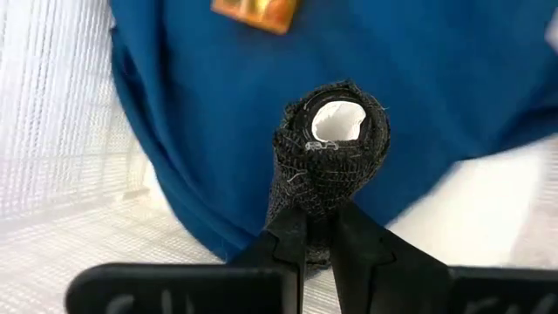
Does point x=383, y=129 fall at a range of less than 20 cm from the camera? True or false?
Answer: true
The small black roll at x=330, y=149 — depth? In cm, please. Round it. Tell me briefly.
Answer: 9 cm or so.
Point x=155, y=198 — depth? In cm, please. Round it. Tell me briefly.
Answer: About 28 cm.
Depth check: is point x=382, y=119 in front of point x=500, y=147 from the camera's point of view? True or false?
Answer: true
